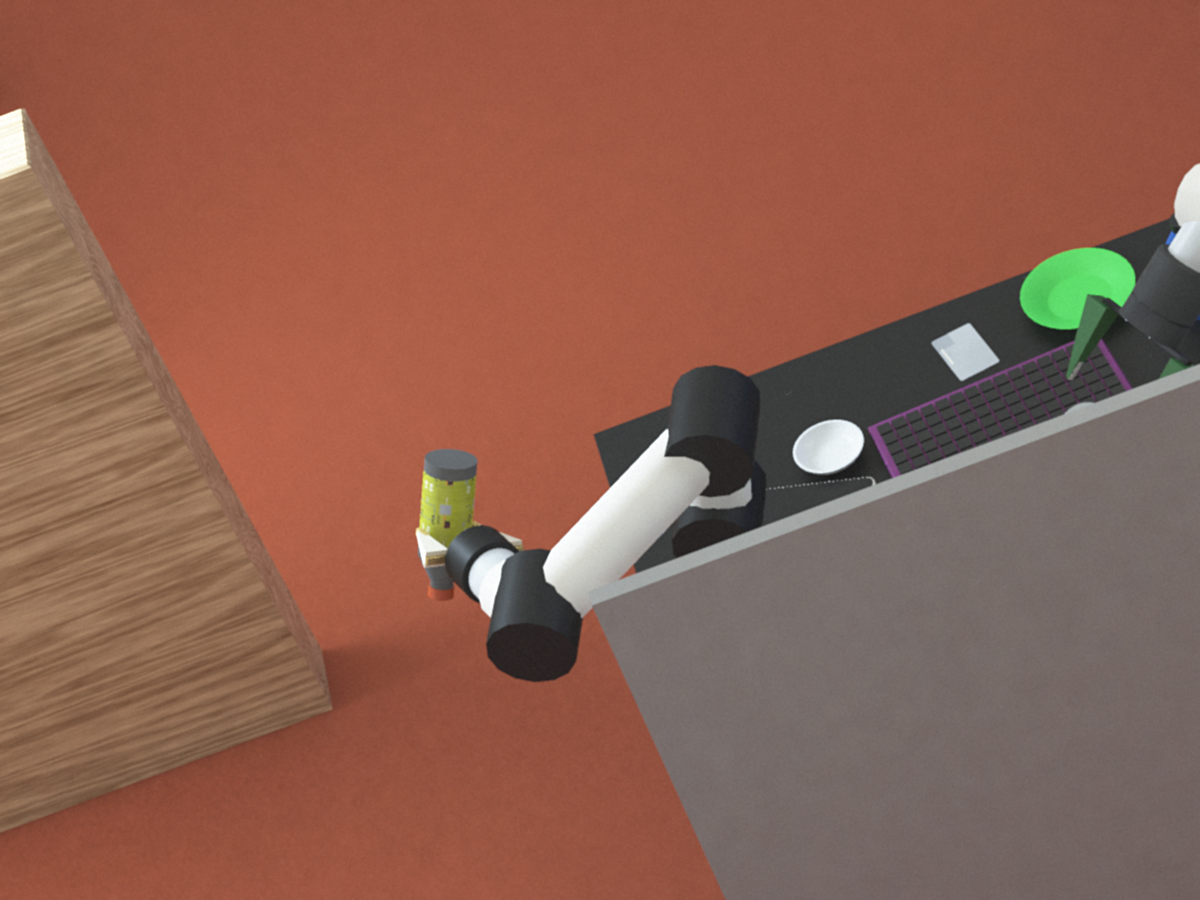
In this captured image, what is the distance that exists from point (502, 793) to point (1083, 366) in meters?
1.16

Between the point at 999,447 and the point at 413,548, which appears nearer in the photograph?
the point at 999,447

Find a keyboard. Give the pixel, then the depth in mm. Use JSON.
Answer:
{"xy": [996, 408], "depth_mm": 3819}

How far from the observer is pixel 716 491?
11.497ft

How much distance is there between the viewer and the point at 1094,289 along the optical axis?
12.894 feet

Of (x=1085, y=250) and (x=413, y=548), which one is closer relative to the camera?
(x=1085, y=250)

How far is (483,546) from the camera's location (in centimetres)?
355.5

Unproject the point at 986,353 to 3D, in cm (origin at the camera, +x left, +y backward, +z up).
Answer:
(-47.3, -391.3, 11.8)

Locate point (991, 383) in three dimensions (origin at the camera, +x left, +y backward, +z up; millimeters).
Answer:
(-472, -3851, 80)

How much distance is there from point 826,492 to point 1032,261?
4.145 ft

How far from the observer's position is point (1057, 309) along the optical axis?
392.5 cm

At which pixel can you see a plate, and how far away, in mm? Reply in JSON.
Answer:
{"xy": [1070, 284], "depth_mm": 3949}

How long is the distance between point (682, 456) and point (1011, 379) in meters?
0.56

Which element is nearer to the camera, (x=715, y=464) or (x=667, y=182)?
(x=715, y=464)

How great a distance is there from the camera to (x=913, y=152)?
17.174 ft

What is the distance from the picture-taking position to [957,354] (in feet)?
12.88

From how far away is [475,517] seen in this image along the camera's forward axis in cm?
494.1

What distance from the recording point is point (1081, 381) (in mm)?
3808

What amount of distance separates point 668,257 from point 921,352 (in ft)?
4.37
